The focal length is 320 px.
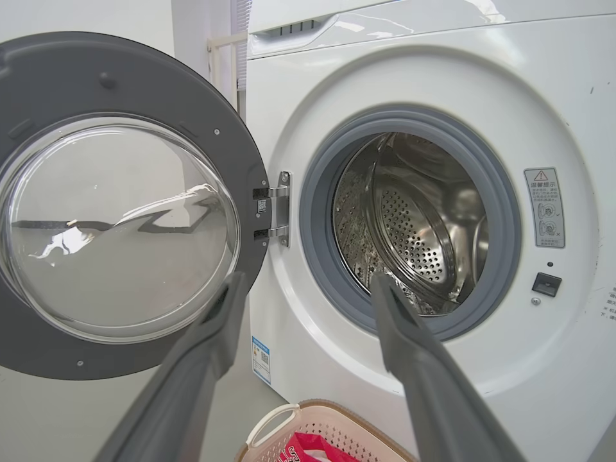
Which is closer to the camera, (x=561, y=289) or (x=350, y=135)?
(x=561, y=289)

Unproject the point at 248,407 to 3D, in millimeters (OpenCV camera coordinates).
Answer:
(-146, 432, 729)

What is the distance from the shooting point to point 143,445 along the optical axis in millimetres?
53

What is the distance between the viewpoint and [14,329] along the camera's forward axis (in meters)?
0.374

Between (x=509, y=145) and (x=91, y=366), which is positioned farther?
(x=91, y=366)

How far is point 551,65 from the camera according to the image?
0.301 m

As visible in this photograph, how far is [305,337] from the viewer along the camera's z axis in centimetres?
61.9

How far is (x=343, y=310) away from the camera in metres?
0.559

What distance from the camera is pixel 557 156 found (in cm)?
32.2

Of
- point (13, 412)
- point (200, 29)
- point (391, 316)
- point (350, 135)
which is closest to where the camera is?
point (391, 316)

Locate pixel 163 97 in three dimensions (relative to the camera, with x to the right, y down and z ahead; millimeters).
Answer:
(-194, -178, 428)

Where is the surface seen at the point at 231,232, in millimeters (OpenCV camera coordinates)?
(-132, 4, 536)

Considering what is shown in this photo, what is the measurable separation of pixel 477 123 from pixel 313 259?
33.9cm

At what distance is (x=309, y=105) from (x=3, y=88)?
388 millimetres

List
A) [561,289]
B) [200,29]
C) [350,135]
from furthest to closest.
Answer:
[200,29]
[350,135]
[561,289]

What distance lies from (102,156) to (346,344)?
48.4 cm

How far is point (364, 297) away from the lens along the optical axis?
609 millimetres

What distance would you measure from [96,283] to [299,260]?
340 millimetres

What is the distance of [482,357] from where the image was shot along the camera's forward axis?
0.406 metres

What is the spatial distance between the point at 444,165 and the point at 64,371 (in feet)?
2.690

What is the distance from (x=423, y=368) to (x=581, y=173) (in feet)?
1.133

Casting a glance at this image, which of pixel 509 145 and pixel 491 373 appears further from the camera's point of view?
pixel 491 373

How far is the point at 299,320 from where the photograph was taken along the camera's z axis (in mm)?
617
